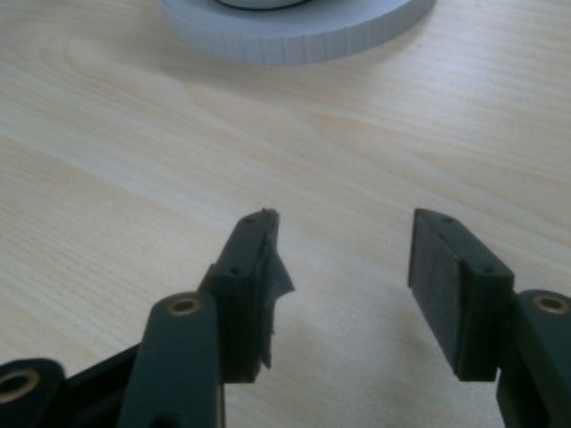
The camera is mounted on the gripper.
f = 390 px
**Roughly how far is pixel (245, 113) from the light wooden table at (66, 161) in the actual scene? Report lengths in centimeters. Digits only.**
8.1

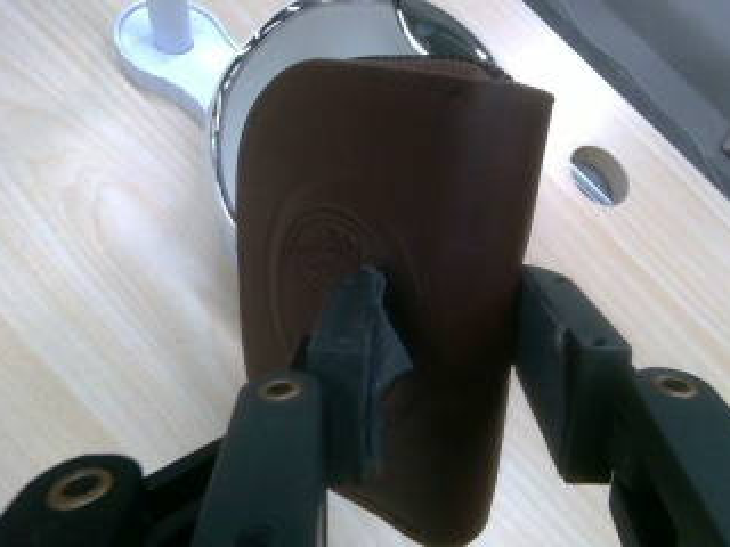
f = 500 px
**Roughly how far is the pouch at (377, 206) from pixel (482, 160) in the actual scene? Report lengths in centimeters. Digits only.**
2.1

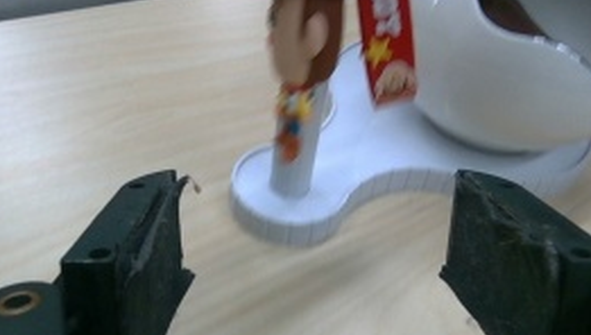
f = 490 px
**Roughly how far is pixel (261, 152) from pixel (535, 44) in the actual scene? Report lengths in centimeters. Digits only.**
13.2

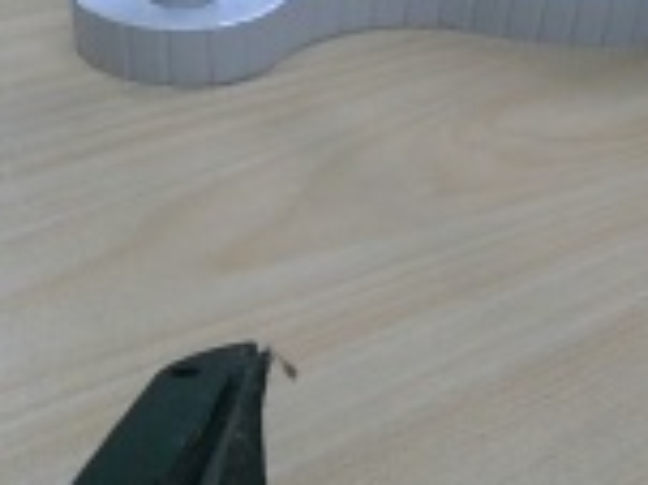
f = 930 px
**Roughly how far is pixel (315, 190) from pixel (632, 418) in the actual scene? Report lengths in centimeters. Digits only.**
8.8

